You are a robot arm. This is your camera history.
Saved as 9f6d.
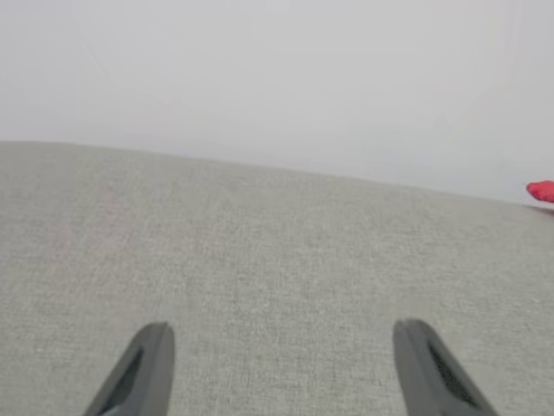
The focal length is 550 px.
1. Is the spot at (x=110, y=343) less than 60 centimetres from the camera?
Yes.
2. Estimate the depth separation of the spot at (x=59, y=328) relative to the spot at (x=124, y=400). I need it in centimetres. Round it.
19 centimetres.
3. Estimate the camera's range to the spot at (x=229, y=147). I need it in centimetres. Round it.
60 centimetres.
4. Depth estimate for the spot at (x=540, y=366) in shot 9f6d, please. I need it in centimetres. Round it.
28 centimetres.
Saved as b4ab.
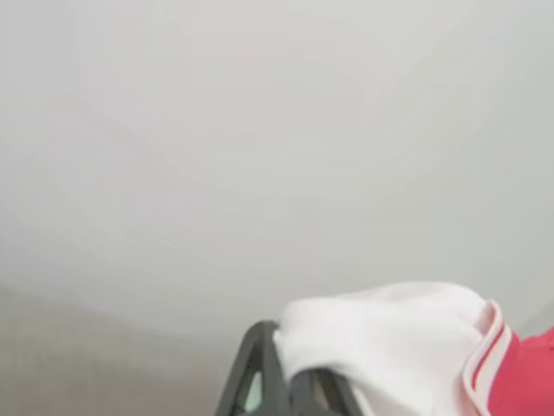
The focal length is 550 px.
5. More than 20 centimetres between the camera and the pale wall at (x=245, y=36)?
Yes.
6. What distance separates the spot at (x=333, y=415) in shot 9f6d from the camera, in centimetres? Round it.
24 centimetres.
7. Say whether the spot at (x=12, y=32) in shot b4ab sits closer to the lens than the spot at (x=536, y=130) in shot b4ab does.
Yes.
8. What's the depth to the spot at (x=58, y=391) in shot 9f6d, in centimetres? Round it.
24 centimetres.
